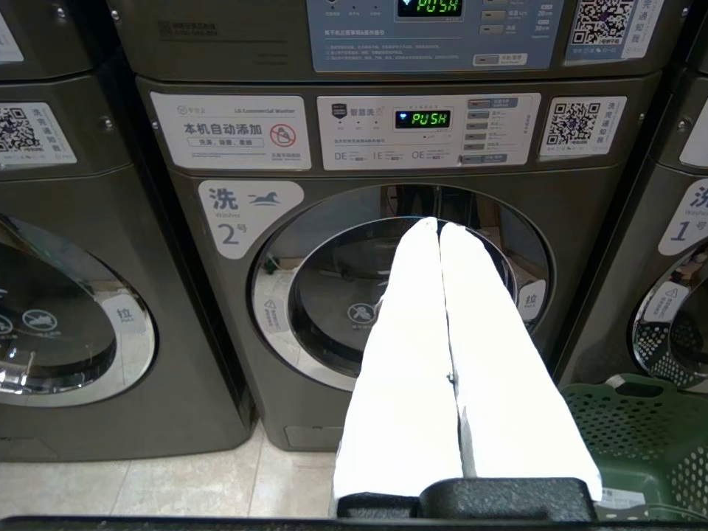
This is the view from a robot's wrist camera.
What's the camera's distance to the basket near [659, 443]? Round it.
111cm
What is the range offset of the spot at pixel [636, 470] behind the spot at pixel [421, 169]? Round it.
50cm
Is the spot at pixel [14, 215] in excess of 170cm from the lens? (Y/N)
N
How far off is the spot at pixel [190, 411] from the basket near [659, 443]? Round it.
111cm
